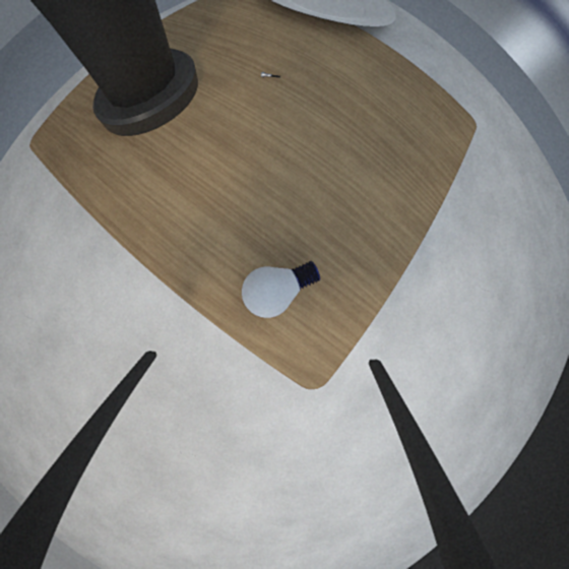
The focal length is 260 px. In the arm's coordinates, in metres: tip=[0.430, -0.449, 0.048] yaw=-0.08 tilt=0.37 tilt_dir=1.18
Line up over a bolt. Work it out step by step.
Bolt: at (268, 75)
Going straight down, the gripper lands at: (256, 339)
Error right in the picture ≈ -0.001 m
Error up in the picture ≈ 0.206 m
Picture right, in the arm's axes = (cos(yaw), sin(yaw)) = (cos(-0.08), sin(-0.08)) = (0.997, -0.080)
Picture up, in the arm's axes = (-sin(yaw), cos(yaw)) = (0.080, 0.997)
Move = error right × picture right + error up × picture up = -0.001 × (0.997, -0.080) + 0.206 × (0.080, 0.997) = (0.015, 0.205) m
Target = tip + move = (0.430, -0.449) + (0.015, 0.205) = (0.445, -0.244) m
Distance to move = √(0.015² + 0.205²) = 0.206 m
Lined up before the move (within 0.02 m)? 0.206 ≥ 0.02, so no
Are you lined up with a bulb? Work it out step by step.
Bulb: at (276, 288)
Going straight down, the gripper lands at: (256, 339)
Error right in the picture ≈ 0.009 m
Error up in the picture ≈ 0.033 m
Picture right, in the arm's axes = (cos(yaw), sin(yaw)) = (cos(-0.08), sin(-0.08)) = (0.997, -0.080)
Picture up, in the arm's axes = (-sin(yaw), cos(yaw)) = (0.080, 0.997)
Move = error right × picture right + error up × picture up = 0.009 × (0.997, -0.080) + 0.033 × (0.080, 0.997) = (0.012, 0.032) m
Target = tip + move = (0.430, -0.449) + (0.012, 0.032) = (0.442, -0.417) m
Distance to move = √(0.012² + 0.032²) = 0.034 m
Lined up (within 0.02 m)? 0.034 ≥ 0.02, so no
